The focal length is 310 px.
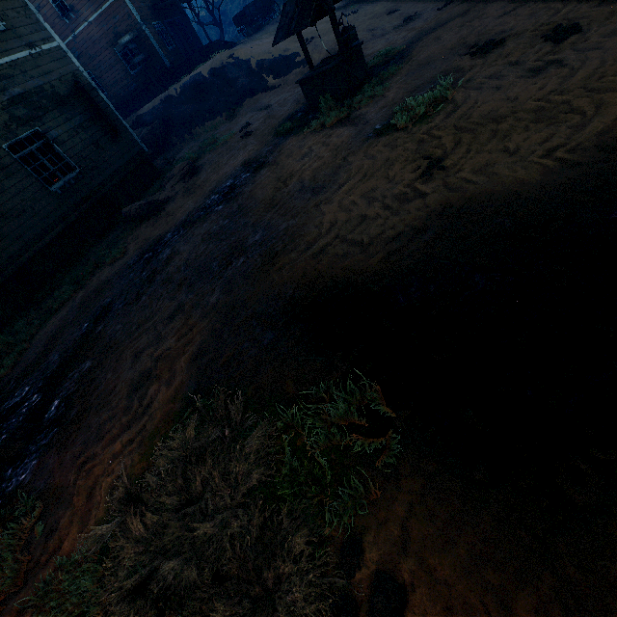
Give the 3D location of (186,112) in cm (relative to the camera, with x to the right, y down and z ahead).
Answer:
(-689, -1108, 1742)

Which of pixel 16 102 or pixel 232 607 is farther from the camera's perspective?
pixel 16 102

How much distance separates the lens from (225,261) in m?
5.14

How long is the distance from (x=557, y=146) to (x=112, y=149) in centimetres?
1422

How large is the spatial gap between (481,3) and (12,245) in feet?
48.2

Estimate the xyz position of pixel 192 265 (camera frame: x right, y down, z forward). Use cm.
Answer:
(-212, -78, 562)

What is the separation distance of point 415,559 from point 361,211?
3.54 meters

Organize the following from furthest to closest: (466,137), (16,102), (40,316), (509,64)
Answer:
(16,102), (40,316), (509,64), (466,137)

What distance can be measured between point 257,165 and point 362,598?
844 cm

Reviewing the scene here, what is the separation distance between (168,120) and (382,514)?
21972mm

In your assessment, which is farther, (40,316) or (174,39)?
(174,39)

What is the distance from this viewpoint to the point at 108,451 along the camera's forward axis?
3.30 meters

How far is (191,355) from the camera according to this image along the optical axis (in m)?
3.73

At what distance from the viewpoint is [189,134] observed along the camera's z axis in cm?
1730

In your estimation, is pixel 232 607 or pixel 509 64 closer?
pixel 232 607

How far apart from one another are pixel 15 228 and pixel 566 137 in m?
12.7

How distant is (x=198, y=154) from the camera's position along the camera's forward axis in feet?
43.0

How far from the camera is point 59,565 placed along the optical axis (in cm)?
259

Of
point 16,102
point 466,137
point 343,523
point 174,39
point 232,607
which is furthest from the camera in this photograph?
point 174,39

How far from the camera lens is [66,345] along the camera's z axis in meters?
5.88

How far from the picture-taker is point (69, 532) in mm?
2846

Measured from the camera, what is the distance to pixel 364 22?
13.9m

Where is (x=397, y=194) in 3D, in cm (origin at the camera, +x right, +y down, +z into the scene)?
(114, -146, 395)
